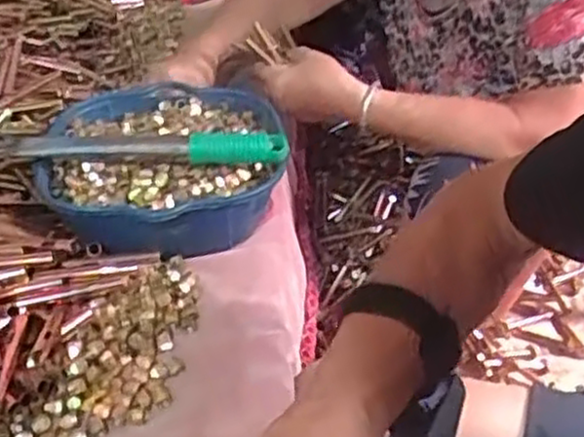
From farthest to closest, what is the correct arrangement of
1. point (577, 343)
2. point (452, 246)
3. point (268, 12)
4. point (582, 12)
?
point (577, 343) → point (268, 12) → point (582, 12) → point (452, 246)

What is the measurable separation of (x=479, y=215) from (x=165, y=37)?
2.558ft

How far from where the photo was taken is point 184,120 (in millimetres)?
741

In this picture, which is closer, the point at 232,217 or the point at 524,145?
the point at 232,217

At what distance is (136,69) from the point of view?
1034 millimetres

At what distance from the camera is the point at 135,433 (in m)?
0.54

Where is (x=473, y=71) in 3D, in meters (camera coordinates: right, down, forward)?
(0.213, -0.174, 0.896)

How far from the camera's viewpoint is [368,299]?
17.10 inches

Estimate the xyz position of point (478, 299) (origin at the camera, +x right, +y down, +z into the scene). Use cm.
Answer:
(10.7, 4.7, 44.0)

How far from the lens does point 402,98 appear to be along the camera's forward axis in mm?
785

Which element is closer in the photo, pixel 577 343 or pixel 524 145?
pixel 524 145

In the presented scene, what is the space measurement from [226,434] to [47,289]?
0.18 m

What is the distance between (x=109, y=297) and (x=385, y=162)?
704 mm

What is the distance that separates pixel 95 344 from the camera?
568 millimetres

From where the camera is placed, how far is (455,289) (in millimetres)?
432

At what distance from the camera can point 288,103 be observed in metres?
0.82

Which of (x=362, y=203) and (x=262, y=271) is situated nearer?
(x=262, y=271)

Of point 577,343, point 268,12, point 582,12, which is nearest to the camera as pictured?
point 582,12

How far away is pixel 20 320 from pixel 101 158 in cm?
17.5

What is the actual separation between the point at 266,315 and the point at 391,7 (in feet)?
1.78

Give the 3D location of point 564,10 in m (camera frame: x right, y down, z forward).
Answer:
(0.262, -0.201, 0.734)

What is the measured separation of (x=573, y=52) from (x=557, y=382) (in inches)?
21.96

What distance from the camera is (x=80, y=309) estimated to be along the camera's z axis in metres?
0.60
